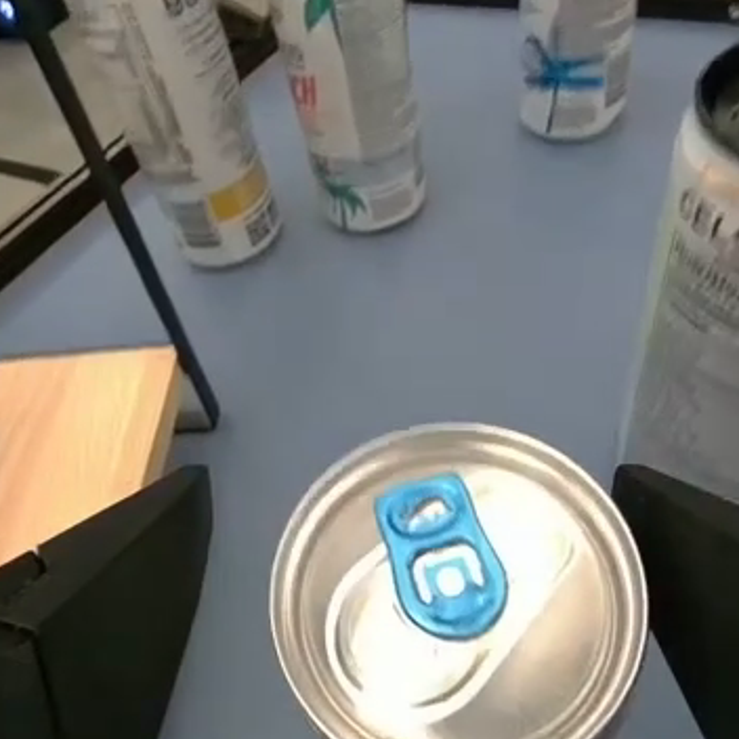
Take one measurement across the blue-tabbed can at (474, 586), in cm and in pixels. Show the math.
Physical size ≈ 5.1 cm
Opposite edges: (269, 586), (645, 586)
Apparent size = 645 − 269 = 376 px
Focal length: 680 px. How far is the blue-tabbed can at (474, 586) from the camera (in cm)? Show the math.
Distance = focal length × physical size ÷ apparent size = 680 × 5.1 ÷ 376 = 9.2 cm
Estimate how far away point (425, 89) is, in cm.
45.9
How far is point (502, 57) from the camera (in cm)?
46.7
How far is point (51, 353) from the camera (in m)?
0.342
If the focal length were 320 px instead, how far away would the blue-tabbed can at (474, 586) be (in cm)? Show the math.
Distance = focal length × physical size ÷ apparent size = 320 × 5.1 ÷ 376 = 4.3 cm
